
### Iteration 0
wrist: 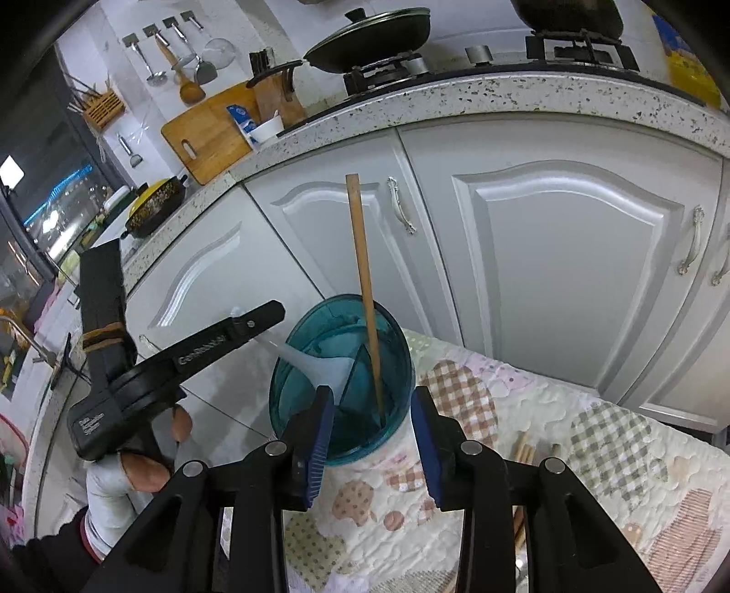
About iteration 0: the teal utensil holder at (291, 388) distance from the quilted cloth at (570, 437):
26.0 centimeters.

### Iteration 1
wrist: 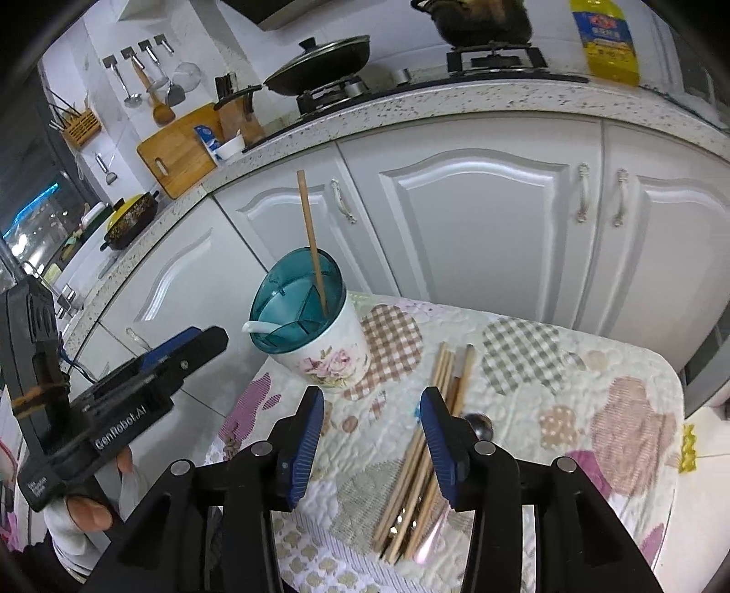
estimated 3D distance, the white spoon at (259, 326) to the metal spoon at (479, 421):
24.4 centimeters.

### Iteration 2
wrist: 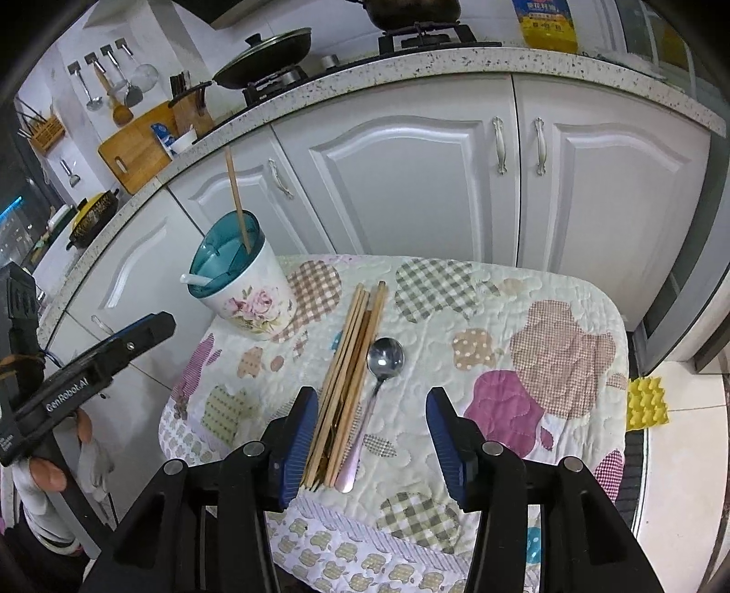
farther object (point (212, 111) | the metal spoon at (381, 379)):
Point (212, 111).
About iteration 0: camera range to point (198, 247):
54.3 centimeters.
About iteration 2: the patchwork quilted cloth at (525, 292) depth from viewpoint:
28.3 centimeters.
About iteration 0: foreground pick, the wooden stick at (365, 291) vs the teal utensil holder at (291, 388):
The wooden stick.
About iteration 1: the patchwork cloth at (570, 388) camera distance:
23.8 centimeters.
